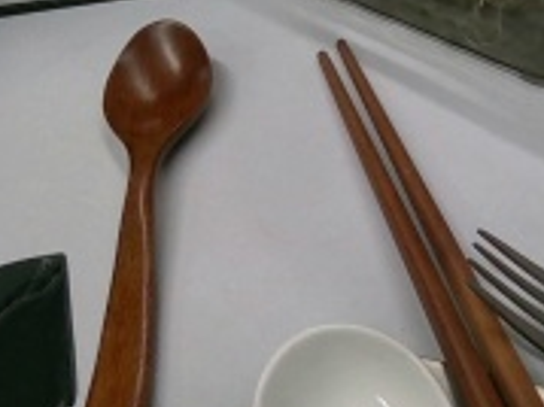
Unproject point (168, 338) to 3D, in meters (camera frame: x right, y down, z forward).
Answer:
(-0.028, 0.037, 0.182)

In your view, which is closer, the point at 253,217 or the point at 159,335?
the point at 159,335

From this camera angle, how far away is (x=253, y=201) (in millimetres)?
215

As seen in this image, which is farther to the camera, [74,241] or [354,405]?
[74,241]

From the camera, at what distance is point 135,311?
183mm

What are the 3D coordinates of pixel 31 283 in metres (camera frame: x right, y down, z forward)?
(-0.028, 0.009, 0.079)

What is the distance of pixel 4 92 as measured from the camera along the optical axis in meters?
0.294

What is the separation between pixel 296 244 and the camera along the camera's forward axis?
7.79 inches

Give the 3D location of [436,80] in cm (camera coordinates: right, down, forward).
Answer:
(6.2, -4.6, 24.4)

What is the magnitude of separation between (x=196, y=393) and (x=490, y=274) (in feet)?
0.272

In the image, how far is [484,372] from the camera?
14.4 cm

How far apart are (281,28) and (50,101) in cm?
10.2

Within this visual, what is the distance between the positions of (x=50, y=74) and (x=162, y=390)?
179mm

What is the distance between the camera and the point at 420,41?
264mm

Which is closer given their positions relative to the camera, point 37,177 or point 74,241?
point 74,241

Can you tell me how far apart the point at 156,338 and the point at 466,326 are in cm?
8.3

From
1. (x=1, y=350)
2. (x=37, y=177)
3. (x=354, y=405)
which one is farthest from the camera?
(x=37, y=177)

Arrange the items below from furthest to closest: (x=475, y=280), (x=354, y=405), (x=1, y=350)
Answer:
(x=475, y=280), (x=354, y=405), (x=1, y=350)

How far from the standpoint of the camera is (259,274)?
0.630 ft

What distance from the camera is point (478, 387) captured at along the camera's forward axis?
0.458 ft

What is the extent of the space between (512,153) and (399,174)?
1.49 inches

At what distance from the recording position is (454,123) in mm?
225

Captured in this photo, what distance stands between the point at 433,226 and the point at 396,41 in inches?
4.37
